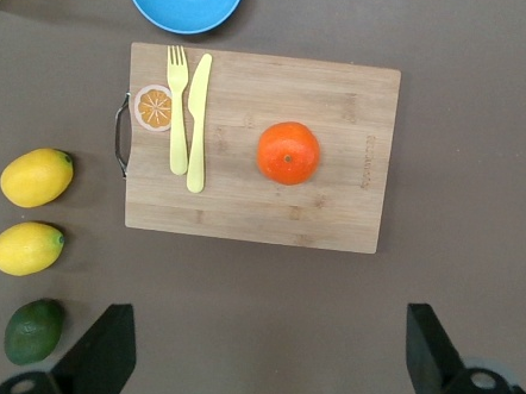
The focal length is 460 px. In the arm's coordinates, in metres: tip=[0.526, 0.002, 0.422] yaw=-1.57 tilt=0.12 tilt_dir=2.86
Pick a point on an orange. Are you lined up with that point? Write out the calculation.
Orange: at (288, 145)
Where the gripper would land: (303, 124)
Gap right in the picture ≈ -0.016 m
Gap up in the picture ≈ -0.018 m
Picture right, in the arm's axes = (cos(yaw), sin(yaw)) = (cos(-1.57), sin(-1.57)) = (0.001, -1.000)
Picture up, in the arm's axes = (-sin(yaw), cos(yaw)) = (1.000, 0.001)
Move = gap right × picture right + gap up × picture up = -0.016 × (0.001, -1.000) + (-0.018) × (1.000, 0.001) = (-0.018, 0.016) m
Target = tip + move = (0.526, 0.002) + (-0.018, 0.016) = (0.508, 0.018) m
Distance to move = √((-0.018)² + 0.016²) = 0.024 m
Lined up (within 0.02 m)? 0.024 ≥ 0.02, so no
